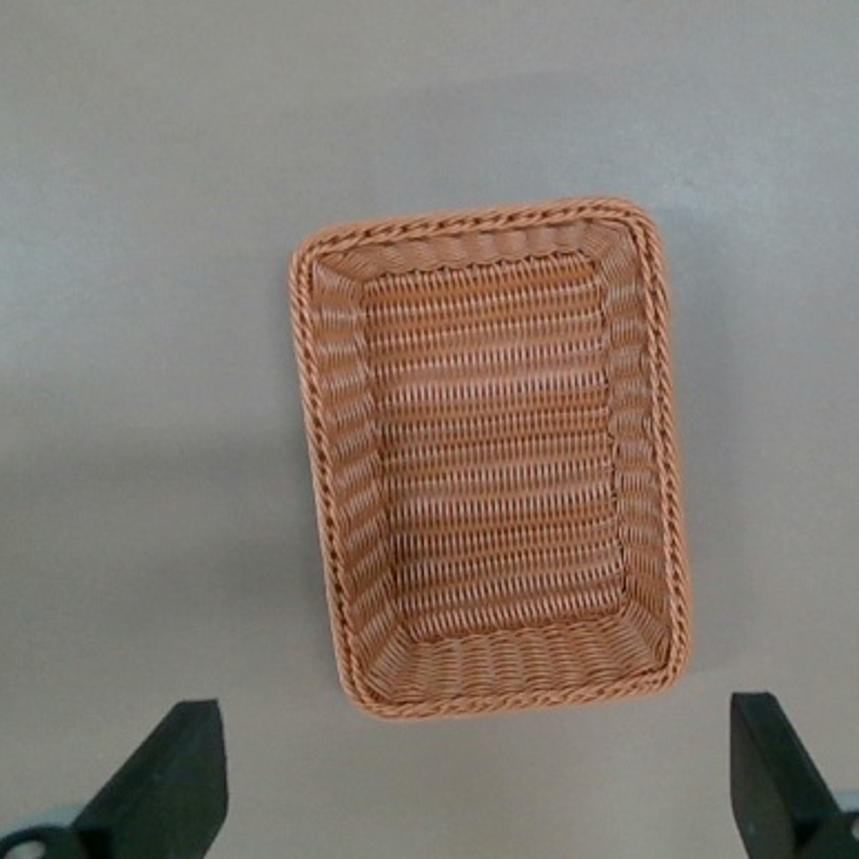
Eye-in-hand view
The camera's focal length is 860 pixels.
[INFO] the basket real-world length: 0.339 meters.
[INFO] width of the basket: 0.239 meters.
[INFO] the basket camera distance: 0.619 meters.
